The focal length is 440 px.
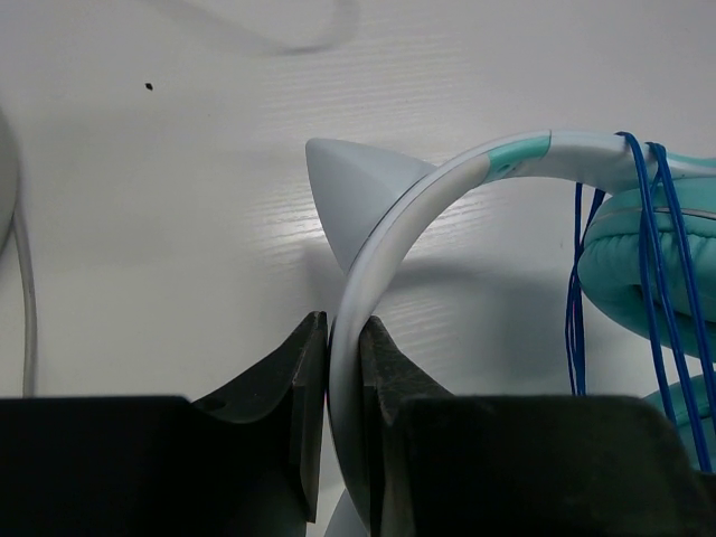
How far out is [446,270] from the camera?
0.771 ft

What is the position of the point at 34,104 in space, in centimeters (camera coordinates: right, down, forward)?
(-16.5, -8.6, 21.8)

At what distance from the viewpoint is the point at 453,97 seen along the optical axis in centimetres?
25.4

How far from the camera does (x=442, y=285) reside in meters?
0.233

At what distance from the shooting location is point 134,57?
0.230 meters

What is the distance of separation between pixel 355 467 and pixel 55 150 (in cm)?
21.3

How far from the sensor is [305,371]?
9.5 cm

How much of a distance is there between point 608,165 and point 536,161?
2.4cm

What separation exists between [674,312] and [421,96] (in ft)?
0.575

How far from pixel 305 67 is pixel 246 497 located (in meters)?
0.237

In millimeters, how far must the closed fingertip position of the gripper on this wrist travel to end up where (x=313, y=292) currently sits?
76

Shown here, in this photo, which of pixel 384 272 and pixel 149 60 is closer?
pixel 384 272

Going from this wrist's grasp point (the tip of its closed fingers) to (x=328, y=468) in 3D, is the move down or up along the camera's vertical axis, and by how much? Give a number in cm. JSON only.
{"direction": "down", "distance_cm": 7.7}

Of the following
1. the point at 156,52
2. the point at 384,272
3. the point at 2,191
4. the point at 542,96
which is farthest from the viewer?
the point at 542,96

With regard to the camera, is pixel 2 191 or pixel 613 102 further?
pixel 613 102

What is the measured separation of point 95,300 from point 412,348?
15.6cm

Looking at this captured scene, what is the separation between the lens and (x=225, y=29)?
0.240m

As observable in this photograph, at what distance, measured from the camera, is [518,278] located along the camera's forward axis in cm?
24.0

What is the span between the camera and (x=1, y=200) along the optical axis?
191 mm

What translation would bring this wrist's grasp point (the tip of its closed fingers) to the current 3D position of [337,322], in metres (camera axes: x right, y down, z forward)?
(-0.001, -0.002, -0.023)

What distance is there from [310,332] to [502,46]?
0.233m

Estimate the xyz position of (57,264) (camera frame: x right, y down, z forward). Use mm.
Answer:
(-145, -5, 207)

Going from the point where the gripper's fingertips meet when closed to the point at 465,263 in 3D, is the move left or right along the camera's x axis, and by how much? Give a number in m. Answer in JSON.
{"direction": "right", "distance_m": 0.063}

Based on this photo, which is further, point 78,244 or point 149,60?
point 149,60

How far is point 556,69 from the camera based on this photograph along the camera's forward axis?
267mm

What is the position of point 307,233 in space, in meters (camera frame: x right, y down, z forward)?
(-0.028, -0.022, 0.228)

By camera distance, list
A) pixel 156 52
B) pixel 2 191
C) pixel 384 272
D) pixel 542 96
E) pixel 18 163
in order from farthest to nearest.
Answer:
pixel 542 96, pixel 156 52, pixel 18 163, pixel 2 191, pixel 384 272
